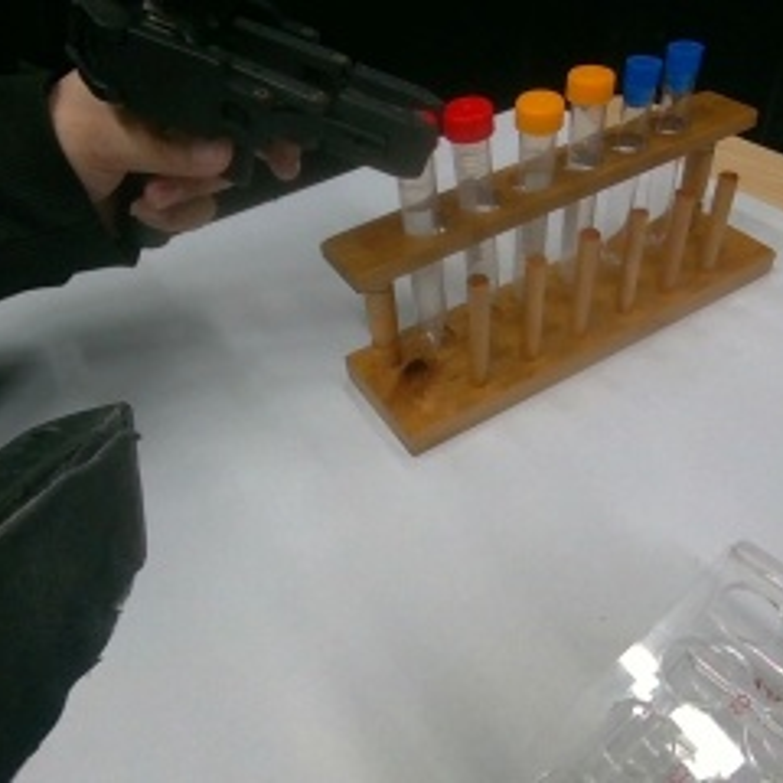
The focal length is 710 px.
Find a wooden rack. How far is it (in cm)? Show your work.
Position in the image: (533, 331)
Edges: (346, 357), (731, 195)
Size in pixels = sqrt((731 - 346)**2 + (357 - 195)**2) = 418 px
Real size ~ 20.9 cm
Depth = focal length * real size / size in pixels = 710 * 20.9 / 418 = 35.5 cm
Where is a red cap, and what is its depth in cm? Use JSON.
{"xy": [468, 112], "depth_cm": 28.4}
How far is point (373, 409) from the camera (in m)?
0.352
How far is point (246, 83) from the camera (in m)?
0.247
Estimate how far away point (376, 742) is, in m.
0.240
